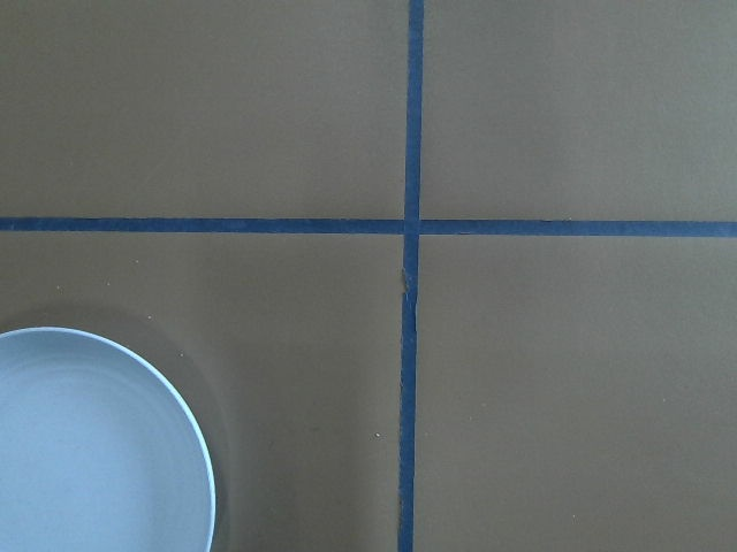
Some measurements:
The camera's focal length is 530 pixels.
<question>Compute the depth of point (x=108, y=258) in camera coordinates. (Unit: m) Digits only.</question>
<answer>0.380</answer>
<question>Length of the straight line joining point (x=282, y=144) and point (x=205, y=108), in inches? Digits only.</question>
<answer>2.4</answer>
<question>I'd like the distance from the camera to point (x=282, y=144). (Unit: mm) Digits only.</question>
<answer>372</answer>
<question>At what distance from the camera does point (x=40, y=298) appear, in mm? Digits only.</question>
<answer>383</answer>
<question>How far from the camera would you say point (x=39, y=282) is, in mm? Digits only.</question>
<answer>384</answer>
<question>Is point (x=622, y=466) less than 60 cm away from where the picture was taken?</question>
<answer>Yes</answer>
